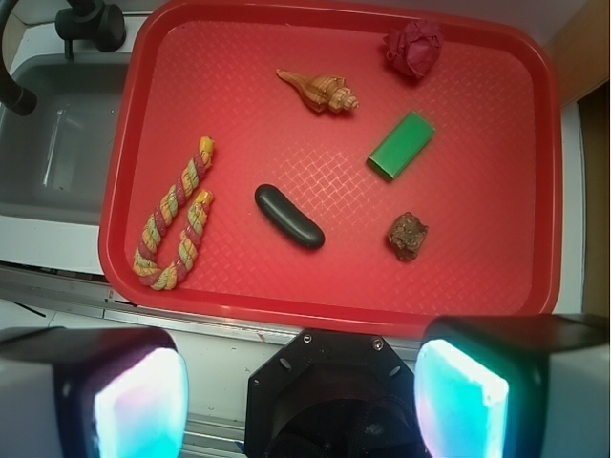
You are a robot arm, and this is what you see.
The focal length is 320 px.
1. Would you say pixel (63, 102) is behind pixel (530, 303), depth-wise, from the camera's view?
yes
2. Could you estimate how far pixel (74, 194) is from the camera? Tell me briefly.
0.31m, roughly.
3. Is pixel (186, 323) more than 0.6m from where the picture was taken?
no
4. How far is pixel (202, 437) from where the picture was taken? Tell me briefly.
Depth: 0.27m.
5. Give me the depth of pixel (371, 303). Tell me briefly.
It's 0.28m away.
6. i need the depth for pixel (342, 120)
Tell me briefly.
Approximately 0.29m.
7. What is the Euclidean distance between pixel (371, 303) and pixel (202, 437)? Tell me briefly.
Roughly 0.19m in a straight line.
